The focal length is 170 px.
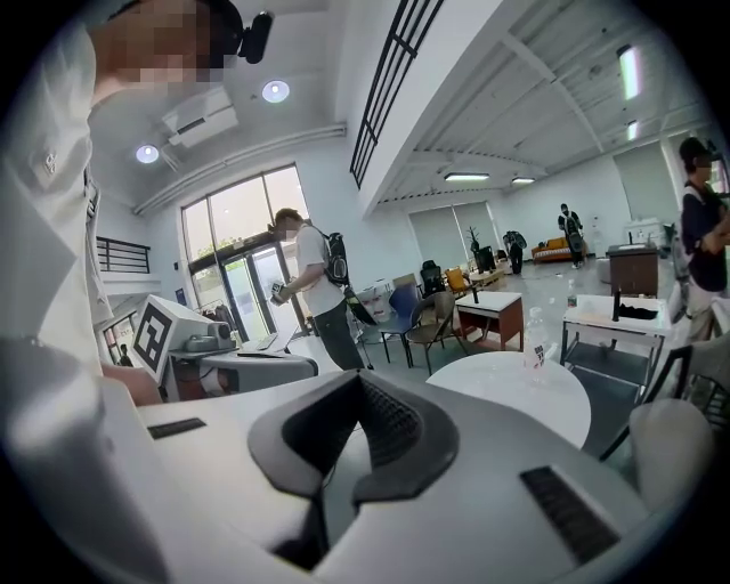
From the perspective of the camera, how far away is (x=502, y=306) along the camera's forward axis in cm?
128.4

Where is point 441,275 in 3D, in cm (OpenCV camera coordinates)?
(210.6, -31.6, 435.6)

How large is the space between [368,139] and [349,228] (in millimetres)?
1898

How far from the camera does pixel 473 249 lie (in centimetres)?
427.6

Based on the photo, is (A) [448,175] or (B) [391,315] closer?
(A) [448,175]

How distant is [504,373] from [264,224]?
4.774 metres

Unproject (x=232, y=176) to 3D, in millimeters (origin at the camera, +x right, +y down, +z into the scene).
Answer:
(-3235, -2750, 3215)

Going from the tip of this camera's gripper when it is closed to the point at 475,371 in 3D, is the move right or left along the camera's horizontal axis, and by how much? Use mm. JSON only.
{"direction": "right", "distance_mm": 401}

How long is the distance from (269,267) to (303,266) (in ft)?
10.576

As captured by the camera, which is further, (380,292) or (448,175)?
(380,292)

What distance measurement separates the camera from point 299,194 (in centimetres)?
390.3

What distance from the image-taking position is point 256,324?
3.837 meters

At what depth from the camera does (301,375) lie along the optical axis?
0.151m

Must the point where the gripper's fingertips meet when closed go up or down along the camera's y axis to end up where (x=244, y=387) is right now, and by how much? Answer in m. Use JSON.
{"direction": "down", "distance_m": 0.039}

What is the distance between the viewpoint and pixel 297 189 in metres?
3.888

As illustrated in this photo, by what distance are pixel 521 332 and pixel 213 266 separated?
5.889 metres

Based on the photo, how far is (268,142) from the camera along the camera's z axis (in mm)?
2885

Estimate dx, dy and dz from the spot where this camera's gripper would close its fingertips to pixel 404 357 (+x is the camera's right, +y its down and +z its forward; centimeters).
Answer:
(50.1, 78.8, 184.1)

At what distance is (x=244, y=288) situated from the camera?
3767 millimetres

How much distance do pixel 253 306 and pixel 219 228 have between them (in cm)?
221.1

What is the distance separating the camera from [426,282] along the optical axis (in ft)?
13.610

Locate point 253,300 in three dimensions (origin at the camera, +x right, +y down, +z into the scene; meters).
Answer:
(-2.677, 0.326, 3.820)

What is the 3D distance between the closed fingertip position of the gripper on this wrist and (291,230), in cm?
145.8

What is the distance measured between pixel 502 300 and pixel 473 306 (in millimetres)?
282

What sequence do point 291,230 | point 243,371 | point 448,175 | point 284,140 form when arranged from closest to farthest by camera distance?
point 243,371 → point 291,230 → point 448,175 → point 284,140

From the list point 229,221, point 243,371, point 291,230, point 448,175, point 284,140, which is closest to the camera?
point 243,371
